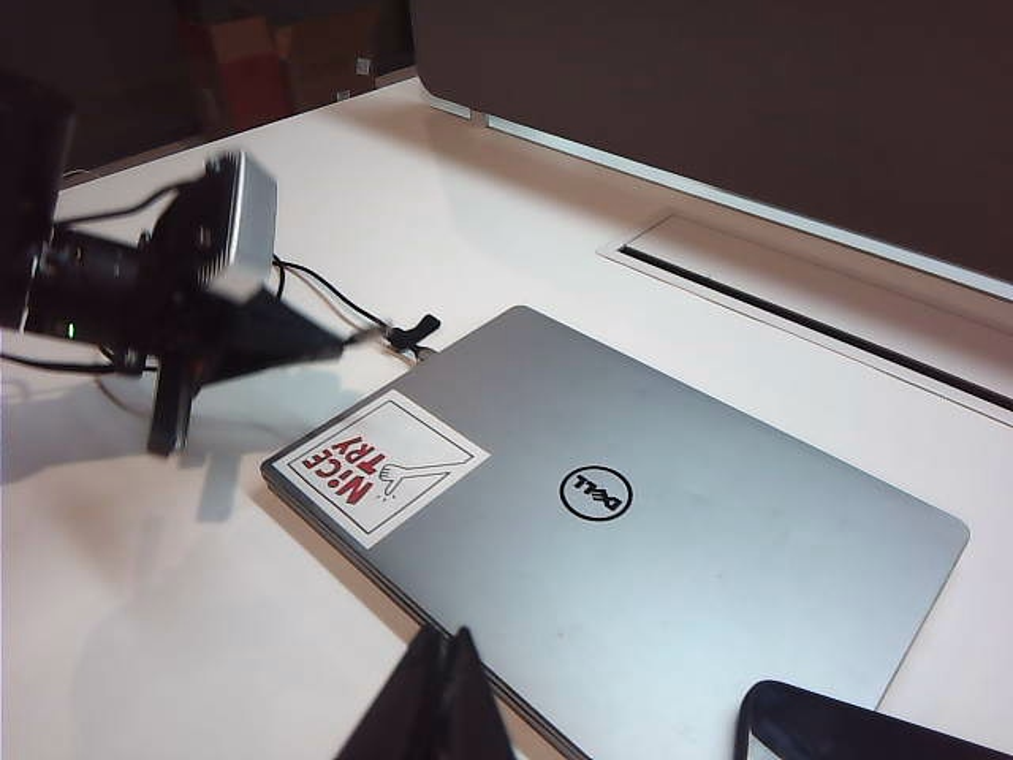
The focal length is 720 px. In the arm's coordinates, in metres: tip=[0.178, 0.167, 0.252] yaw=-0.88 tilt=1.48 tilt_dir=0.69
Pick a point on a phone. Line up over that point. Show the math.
Phone: pixel (823, 727)
Where the gripper would land: below the picture
Error right in the picture ≈ 0.135 m
Error up in the picture ≈ 0.097 m
Picture right, in the arm's axes = (cos(yaw), sin(yaw)) = (cos(-0.88), sin(-0.88)) = (0.637, -0.771)
Picture up, in the arm's axes = (-sin(yaw), cos(yaw)) = (0.771, 0.637)
Move = error right × picture right + error up × picture up = 0.135 × (0.637, -0.771) + 0.097 × (0.771, 0.637) = (0.161, -0.042) m
New position = tip + move = (0.178, 0.167) + (0.161, -0.042) = (0.339, 0.125) m
Length of the move = √(0.161² + (-0.042)²) = 0.166 m
Lined up before moving (within 0.02 m)? 0.166 ≥ 0.02, so no
